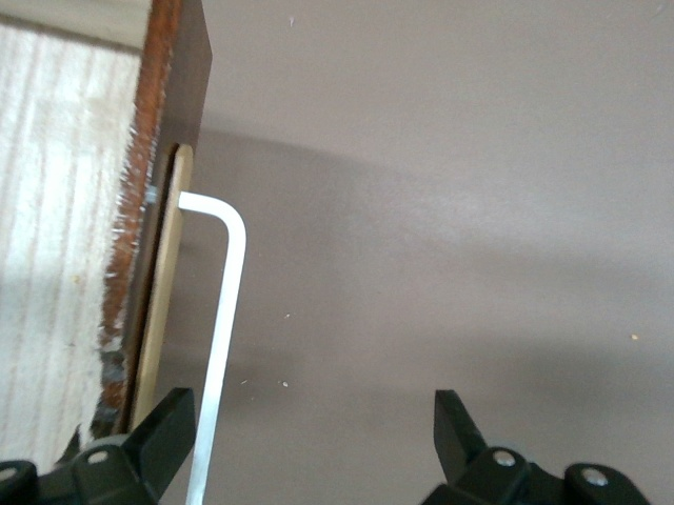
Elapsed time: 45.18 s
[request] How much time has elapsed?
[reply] The elapsed time is 45.18 s.
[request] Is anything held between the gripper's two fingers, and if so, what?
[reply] Nothing is held between them
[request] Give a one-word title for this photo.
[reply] Workspace
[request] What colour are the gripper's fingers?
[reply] The gripper's fingers are black.
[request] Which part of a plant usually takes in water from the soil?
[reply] The roots
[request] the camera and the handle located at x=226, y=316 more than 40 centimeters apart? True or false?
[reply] False.
